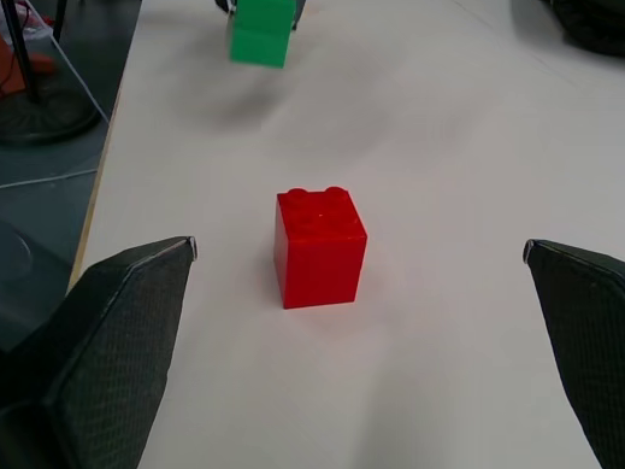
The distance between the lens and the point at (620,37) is 51 centimeters.
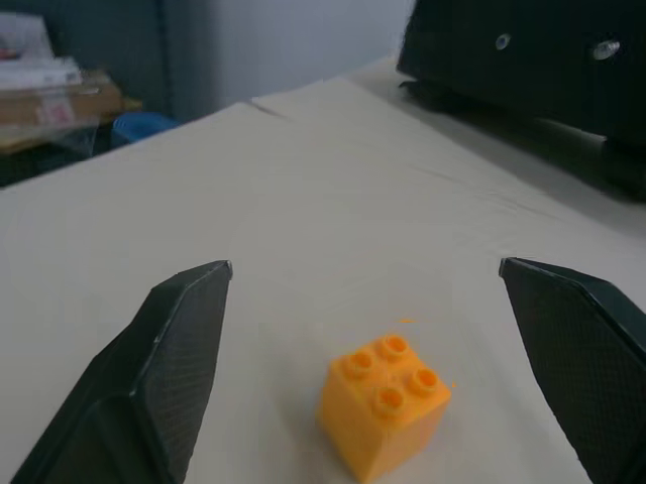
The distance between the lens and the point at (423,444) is 14 centimeters.
